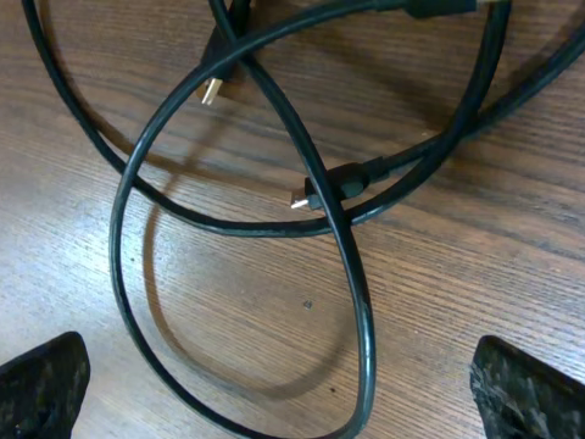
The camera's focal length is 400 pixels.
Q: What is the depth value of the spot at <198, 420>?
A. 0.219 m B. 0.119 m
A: A
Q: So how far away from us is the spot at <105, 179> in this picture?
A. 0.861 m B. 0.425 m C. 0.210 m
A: C
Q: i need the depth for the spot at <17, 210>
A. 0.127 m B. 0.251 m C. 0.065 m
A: B
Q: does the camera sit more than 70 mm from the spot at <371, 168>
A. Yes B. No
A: A
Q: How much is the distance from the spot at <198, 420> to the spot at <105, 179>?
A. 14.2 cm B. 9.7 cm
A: A
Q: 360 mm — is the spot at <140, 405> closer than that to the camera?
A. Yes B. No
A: A
